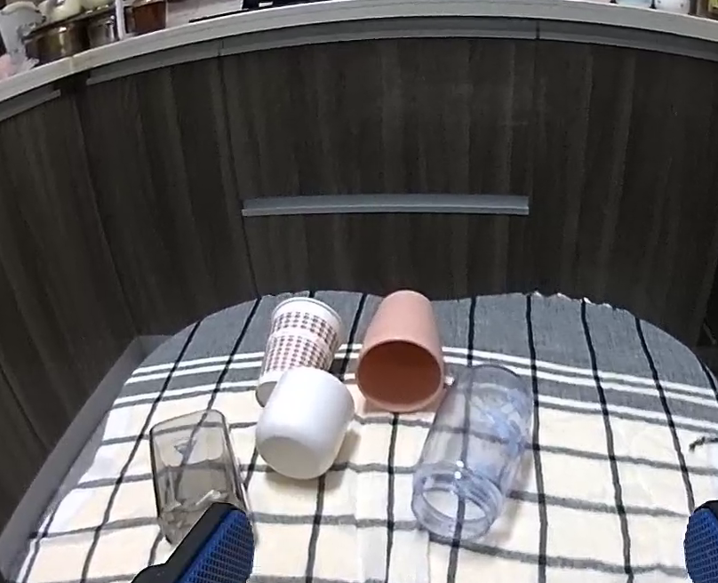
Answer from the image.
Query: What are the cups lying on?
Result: A checked cloth
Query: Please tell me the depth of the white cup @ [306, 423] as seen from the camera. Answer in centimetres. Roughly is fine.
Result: 38 centimeters
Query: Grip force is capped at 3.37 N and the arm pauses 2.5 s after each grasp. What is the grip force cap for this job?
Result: 3.37 N
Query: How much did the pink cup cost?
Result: Can't tell from the photo
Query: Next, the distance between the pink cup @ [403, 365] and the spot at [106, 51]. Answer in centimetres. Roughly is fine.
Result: 98 centimeters
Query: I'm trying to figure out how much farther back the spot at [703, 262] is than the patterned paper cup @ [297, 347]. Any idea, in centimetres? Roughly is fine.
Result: 51 centimeters
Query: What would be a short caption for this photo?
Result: Assorted cups in a kitchen
